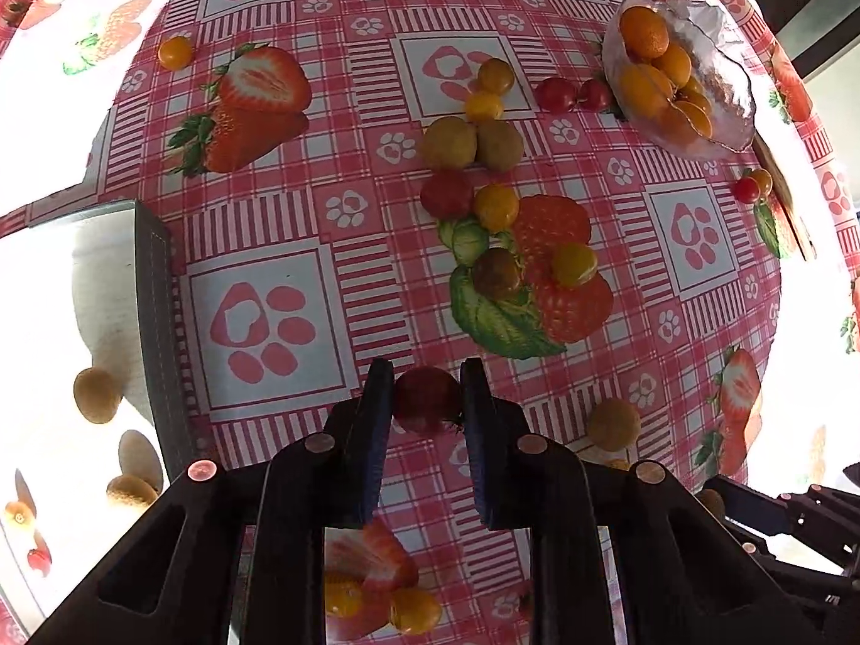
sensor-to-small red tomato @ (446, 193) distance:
0.168 m
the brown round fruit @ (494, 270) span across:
0.021 m
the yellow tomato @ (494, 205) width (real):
0.021 m
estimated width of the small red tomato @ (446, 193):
0.023 m
